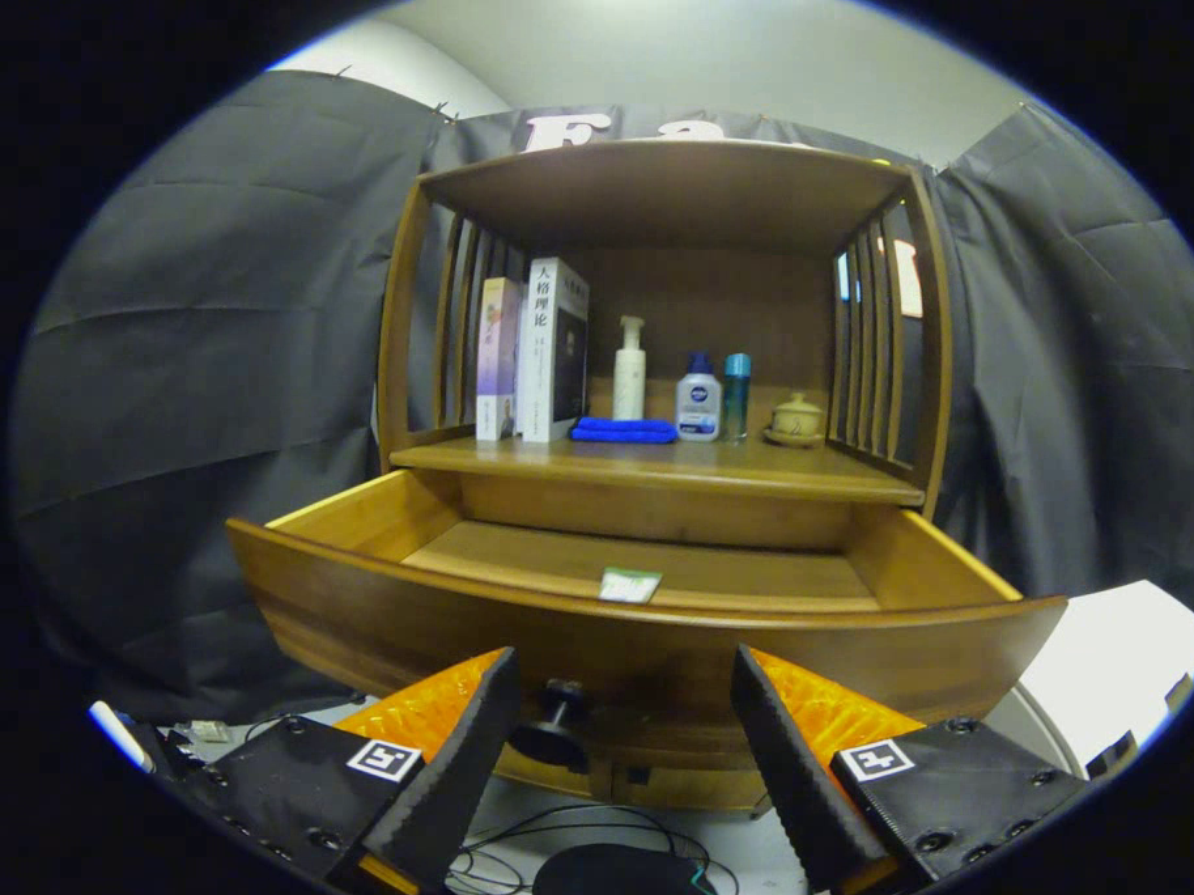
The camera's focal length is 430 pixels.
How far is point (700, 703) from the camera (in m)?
0.172
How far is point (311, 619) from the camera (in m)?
0.211
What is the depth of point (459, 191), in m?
0.376
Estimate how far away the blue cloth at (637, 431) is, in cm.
55.0
